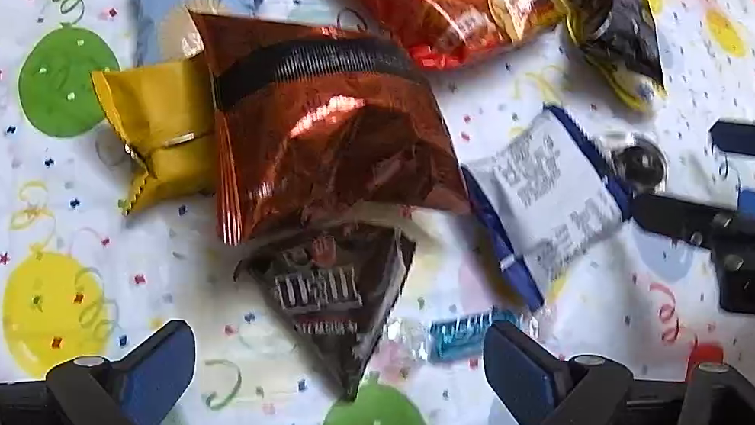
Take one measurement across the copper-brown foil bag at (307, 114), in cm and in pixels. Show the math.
True size ≈ 7.2 cm
Edge pixels: (215, 127), (435, 98)
Apparent size = √((435 − 215)² + (127 − 98)²) = 222 px
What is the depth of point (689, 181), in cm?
27.1
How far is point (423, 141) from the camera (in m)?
0.178
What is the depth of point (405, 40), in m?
0.241
